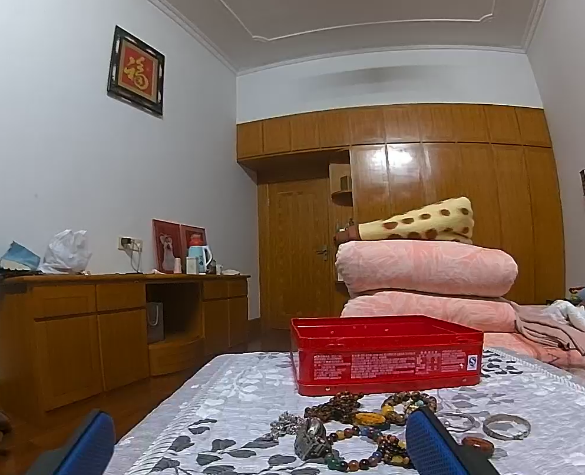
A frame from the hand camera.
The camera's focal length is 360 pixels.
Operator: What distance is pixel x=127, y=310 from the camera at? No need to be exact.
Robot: 1.7 meters.
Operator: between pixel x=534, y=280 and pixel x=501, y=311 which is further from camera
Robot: Pixel x=534, y=280.
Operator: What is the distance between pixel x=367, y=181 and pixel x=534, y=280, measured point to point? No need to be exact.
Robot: 2.0 meters.
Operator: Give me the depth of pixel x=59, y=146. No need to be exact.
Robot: 1.8 meters.
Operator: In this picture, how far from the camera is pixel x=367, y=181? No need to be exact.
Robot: 3.7 meters.
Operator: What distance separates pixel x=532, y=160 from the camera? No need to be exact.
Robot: 3.2 meters.
